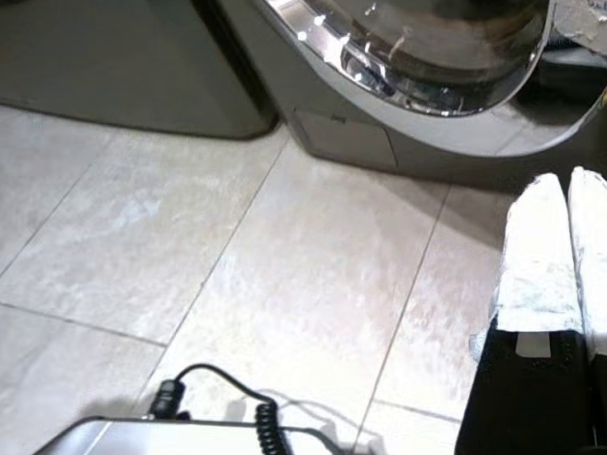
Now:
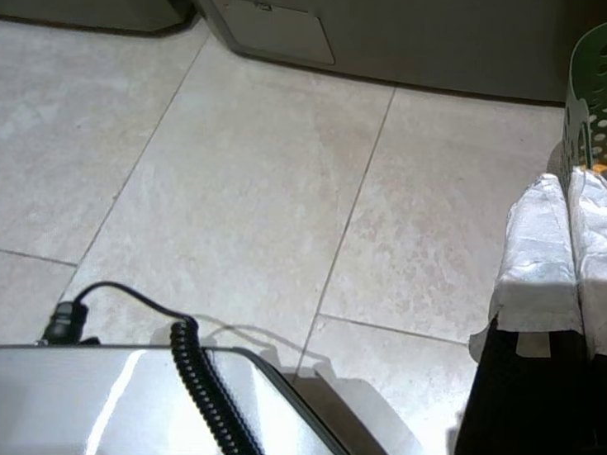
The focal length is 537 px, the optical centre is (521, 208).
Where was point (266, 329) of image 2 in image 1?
[327, 407]
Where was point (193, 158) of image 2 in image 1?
[270, 249]
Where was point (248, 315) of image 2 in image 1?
[312, 395]
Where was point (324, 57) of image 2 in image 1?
[387, 160]
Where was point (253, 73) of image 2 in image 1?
[325, 172]
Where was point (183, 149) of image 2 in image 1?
[262, 241]
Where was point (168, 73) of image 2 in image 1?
[252, 172]
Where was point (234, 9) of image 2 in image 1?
[314, 121]
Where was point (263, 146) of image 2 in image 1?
[331, 239]
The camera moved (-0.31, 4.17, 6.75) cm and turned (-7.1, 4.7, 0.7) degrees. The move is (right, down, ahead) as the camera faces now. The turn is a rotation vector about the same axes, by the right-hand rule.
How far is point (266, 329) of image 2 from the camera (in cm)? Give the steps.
Same point in image 1: (327, 407)
Lens distortion: small
With the camera's turn undone = (327, 407) rotated by (7.1, -4.7, -0.7) degrees = (286, 342)
Shift in x = 286 - 266 = 20 px
Pixels from centre = 286 - 521 = -235 px
Depth = (focal length · move right - pixels from centre · move ahead) / shift = (537 · (-0.31) - (-235) · 6.75) / 20 = (-166.47 - (-1586.25)) / 20 = 1419.78 / 20 = 71.0 cm
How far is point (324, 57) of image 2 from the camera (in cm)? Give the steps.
Same point in image 1: (387, 160)
Lens distortion: small
With the camera's turn undone = (387, 160) rotated by (7.1, -4.7, -0.7) degrees = (335, 92)
Shift in y = 92 - 57 = 35 px
Pixels from centre = 92 - 208 = -116 px
Depth = (focal length · move down - pixels from centre · move ahead) / shift = (537 · 4.17 - (-116) · 6.75) / 35 = (2239.29 - (-783)) / 35 = 3022.29 / 35 = 86.4 cm
